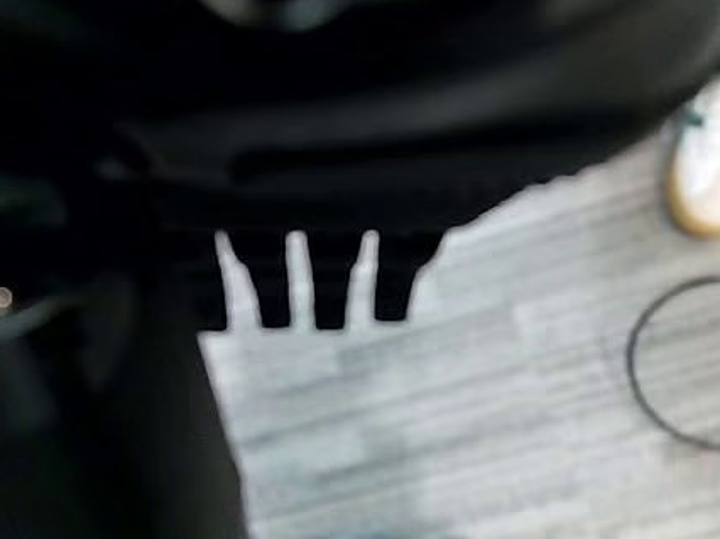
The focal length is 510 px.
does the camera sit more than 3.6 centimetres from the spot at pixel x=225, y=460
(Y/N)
Y

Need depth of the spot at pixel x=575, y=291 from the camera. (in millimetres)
about 561 millimetres

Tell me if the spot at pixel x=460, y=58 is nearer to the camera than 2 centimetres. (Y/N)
N

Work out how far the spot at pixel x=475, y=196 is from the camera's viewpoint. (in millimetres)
about 65 millimetres

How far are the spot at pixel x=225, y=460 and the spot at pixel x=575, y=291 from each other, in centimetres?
about 54.4 centimetres

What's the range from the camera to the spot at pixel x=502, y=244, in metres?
about 0.590 metres

